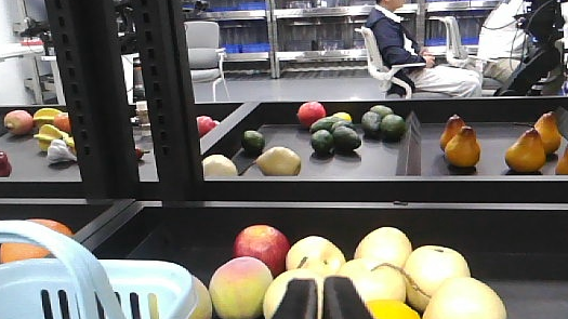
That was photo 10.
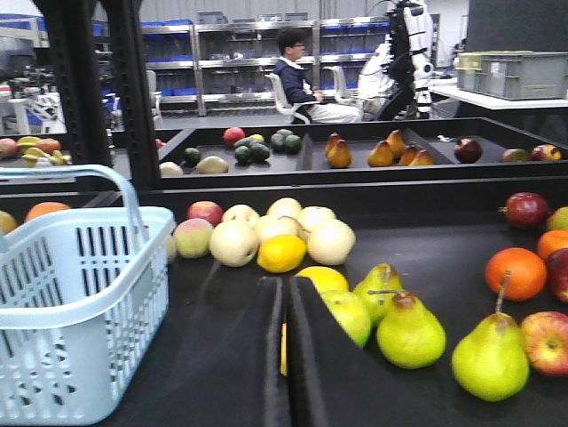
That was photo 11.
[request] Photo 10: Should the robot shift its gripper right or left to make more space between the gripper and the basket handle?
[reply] right
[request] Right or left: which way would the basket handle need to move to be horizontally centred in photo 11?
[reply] right
